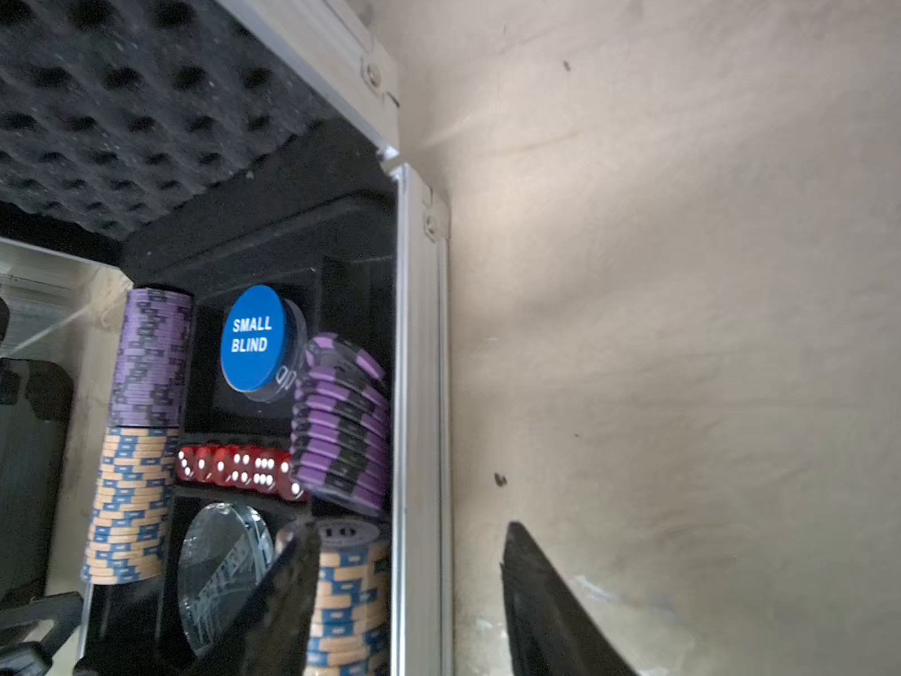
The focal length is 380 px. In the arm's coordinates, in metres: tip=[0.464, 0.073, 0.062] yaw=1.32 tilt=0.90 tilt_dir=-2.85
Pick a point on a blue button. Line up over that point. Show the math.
Blue button: pixel (254, 332)
Where the gripper would land: (482, 525)
Offset right in the image ~ -0.096 m
Offset up in the image ~ 0.071 m
Image right, in the arm's axes = (cos(yaw), sin(yaw)) = (cos(1.32), sin(1.32)) = (0.248, 0.969)
Image up, in the arm's axes = (-sin(yaw), cos(yaw)) = (-0.969, 0.248)
Move = offset right * image right + offset up * image up = -0.096 * (0.248, 0.969) + 0.071 * (-0.969, 0.248) = (-0.093, -0.075) m
New position = tip + move = (0.464, 0.073) + (-0.093, -0.075) = (0.371, -0.002) m
Length of the move = sqrt((-0.093)**2 + (-0.075)**2) = 0.119 m
Lined up to begin with (within 0.02 m)? 0.119 >= 0.02, so no
